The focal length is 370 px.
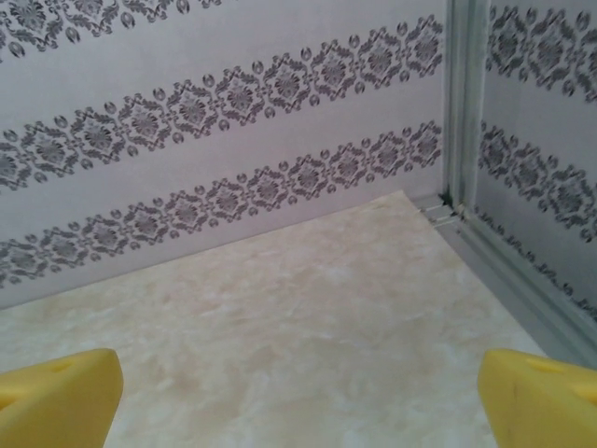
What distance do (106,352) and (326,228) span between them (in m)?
0.452

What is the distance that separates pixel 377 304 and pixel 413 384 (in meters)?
0.097

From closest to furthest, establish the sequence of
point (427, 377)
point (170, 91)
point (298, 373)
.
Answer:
point (427, 377)
point (298, 373)
point (170, 91)

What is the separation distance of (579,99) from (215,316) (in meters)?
0.437

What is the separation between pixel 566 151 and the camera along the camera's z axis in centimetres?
37.0

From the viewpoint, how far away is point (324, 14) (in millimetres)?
402

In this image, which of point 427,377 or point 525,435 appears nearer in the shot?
point 525,435

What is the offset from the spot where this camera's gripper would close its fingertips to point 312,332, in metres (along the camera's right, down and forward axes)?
(0.013, 0.077, 0.299)

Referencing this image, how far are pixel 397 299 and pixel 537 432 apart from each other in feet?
1.124

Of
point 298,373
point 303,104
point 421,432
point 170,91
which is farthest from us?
point 303,104

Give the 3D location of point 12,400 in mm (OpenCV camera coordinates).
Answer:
(-54, 33, 69)

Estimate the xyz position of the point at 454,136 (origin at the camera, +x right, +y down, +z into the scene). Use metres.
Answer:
(0.205, -0.120, 0.481)

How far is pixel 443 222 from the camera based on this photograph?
50.5 cm

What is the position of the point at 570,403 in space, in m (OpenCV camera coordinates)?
(0.048, 0.031, 0.064)

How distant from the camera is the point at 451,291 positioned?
40.1 centimetres

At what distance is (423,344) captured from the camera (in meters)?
0.358

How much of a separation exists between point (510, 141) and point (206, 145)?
0.369 meters

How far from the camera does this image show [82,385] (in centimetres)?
7.8

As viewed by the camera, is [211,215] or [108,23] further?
[211,215]

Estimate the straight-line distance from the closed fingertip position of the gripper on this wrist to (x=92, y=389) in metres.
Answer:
0.048

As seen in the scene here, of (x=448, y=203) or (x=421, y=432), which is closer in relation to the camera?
(x=421, y=432)

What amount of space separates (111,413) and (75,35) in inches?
16.35

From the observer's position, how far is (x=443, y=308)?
1.269ft

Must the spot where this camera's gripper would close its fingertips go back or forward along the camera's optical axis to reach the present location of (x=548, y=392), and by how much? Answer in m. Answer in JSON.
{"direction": "back", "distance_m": 0.024}

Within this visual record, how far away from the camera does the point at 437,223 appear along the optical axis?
1.655 feet

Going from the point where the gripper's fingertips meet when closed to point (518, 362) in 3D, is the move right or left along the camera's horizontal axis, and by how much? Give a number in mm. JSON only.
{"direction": "right", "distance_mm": 48}

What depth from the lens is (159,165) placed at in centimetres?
45.8
